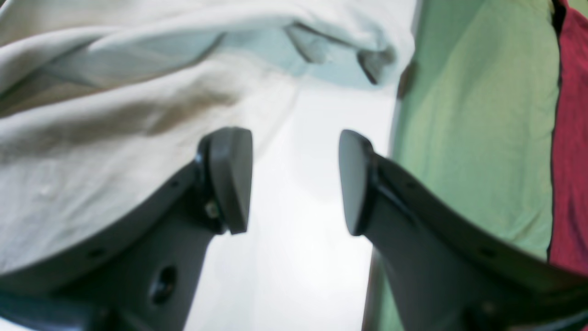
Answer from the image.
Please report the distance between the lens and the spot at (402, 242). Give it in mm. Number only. 73
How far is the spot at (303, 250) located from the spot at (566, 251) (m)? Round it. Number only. 0.29
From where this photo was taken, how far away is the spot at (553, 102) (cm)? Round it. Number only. 27
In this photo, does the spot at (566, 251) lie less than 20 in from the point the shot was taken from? Yes
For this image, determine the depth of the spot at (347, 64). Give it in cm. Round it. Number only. 21
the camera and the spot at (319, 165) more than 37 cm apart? No
